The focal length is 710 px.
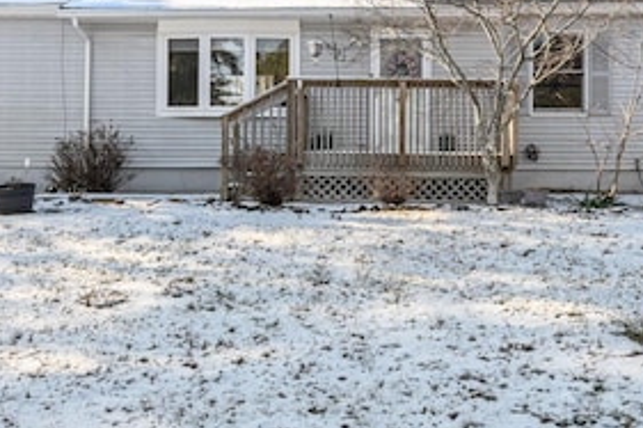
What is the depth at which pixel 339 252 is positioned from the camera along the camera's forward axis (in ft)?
21.6

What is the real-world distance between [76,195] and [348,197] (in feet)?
13.1

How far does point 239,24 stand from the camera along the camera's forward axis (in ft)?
36.0

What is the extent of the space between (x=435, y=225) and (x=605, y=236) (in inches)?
68.4

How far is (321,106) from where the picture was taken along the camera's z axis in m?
10.1

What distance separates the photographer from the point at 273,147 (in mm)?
10068

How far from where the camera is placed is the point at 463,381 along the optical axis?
12.5ft

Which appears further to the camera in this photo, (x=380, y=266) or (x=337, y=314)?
(x=380, y=266)

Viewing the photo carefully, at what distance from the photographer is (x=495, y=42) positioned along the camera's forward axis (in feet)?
28.4

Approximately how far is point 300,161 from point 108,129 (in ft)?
11.6

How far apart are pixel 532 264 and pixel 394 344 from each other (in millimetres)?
2204

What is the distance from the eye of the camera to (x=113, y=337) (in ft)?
14.9

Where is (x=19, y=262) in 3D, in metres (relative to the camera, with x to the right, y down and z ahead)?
(-2.63, 0.39, 6.37)

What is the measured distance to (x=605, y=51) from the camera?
35.2 ft

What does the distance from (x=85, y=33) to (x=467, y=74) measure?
20.1 ft

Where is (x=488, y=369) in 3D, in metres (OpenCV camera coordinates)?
(0.92, 0.83, 3.96)

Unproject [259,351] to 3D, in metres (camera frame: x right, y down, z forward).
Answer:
(-0.36, 0.79, 4.29)

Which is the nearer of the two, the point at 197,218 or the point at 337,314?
the point at 337,314

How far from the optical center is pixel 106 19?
10918 millimetres

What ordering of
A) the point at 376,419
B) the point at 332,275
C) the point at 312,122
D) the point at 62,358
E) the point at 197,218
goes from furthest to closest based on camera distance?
the point at 312,122 > the point at 197,218 > the point at 332,275 > the point at 62,358 > the point at 376,419

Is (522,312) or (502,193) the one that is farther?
(502,193)

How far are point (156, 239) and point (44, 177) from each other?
522 cm

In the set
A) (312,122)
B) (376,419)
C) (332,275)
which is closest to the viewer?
(376,419)
